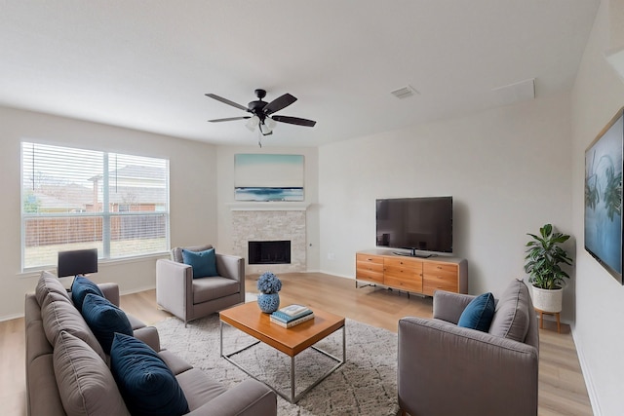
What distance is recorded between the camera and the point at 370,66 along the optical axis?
8.54 feet

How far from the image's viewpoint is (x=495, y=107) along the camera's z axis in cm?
369

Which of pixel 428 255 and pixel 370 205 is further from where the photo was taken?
pixel 370 205

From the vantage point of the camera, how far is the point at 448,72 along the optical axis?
2.72 m

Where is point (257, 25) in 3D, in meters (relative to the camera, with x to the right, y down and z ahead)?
(-0.38, -1.29, 2.03)

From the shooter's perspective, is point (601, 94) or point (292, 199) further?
point (292, 199)

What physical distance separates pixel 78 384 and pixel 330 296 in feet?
12.0

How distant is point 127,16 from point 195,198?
12.6ft

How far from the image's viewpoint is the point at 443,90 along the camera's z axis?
3.13m

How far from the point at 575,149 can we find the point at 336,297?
3.34 m

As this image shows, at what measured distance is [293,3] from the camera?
1.81 metres

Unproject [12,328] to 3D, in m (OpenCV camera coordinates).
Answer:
(-3.41, 1.38, 3.26)

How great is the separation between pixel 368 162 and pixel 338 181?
0.75 m

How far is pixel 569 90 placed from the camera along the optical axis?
317cm

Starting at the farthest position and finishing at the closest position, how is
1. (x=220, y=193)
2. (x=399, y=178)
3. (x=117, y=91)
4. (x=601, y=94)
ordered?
1. (x=220, y=193)
2. (x=399, y=178)
3. (x=117, y=91)
4. (x=601, y=94)

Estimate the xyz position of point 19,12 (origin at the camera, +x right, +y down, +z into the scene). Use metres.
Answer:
(-1.92, -1.29, 1.88)

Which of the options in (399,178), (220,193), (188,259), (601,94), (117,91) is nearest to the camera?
(601,94)

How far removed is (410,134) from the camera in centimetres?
457

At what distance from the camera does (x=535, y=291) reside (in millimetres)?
3133

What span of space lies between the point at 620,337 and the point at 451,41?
84.8 inches

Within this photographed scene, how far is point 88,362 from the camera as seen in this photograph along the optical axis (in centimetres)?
107

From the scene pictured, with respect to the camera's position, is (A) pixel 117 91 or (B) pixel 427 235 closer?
(A) pixel 117 91

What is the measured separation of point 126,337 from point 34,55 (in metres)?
2.57
